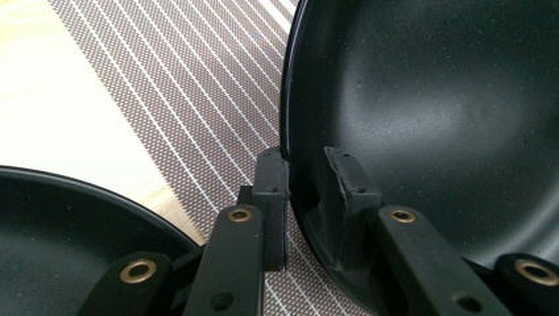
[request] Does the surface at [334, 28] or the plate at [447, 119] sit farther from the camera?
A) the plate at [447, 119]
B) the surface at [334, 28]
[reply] A
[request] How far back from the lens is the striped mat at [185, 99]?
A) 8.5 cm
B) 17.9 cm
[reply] B
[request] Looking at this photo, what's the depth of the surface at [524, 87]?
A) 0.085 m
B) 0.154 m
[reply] B
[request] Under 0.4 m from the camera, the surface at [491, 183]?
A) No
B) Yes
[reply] B
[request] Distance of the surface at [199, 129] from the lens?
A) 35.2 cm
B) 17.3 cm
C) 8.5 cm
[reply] B
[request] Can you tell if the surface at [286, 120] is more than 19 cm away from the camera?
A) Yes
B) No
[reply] B
